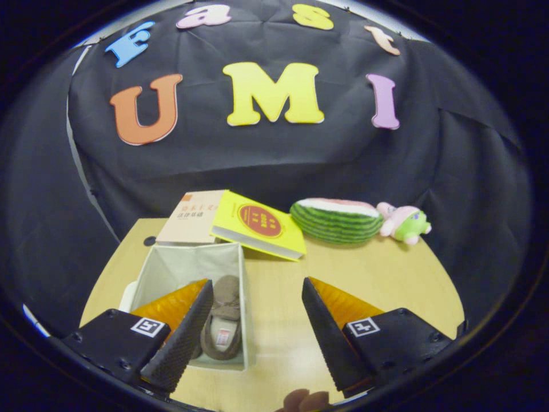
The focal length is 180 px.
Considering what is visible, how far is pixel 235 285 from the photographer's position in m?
0.35

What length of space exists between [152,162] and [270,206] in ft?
1.76

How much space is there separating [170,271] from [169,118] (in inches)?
23.79

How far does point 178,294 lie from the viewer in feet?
0.35

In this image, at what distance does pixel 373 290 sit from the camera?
0.38 metres

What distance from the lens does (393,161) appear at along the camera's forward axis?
0.70 meters

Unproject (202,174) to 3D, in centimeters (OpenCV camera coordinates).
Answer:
(-27.5, -13.9, 66.0)

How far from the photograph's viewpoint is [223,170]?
0.66m

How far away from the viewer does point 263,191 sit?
725 mm

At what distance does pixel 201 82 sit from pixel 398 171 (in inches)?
37.53

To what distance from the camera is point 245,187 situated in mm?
709

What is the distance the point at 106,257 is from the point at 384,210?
135.4 centimetres

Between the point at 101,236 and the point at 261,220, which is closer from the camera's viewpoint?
the point at 261,220

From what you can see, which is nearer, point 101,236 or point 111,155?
point 111,155

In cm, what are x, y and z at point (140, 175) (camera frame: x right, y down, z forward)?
(-56.4, -15.1, 62.0)

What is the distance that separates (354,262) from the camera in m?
0.48

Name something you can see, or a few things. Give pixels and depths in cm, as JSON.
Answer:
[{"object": "beige book", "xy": [189, 220], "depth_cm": 47.1}, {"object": "yellow book", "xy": [260, 226], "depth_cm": 48.2}, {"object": "storage box", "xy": [183, 269], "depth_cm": 35.2}, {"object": "wooden table", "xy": [389, 274], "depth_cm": 42.0}, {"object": "watermelon-slice toy", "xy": [337, 220], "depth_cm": 48.0}, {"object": "brown shoe", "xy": [223, 326], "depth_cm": 29.5}]

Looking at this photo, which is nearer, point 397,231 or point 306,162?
point 397,231
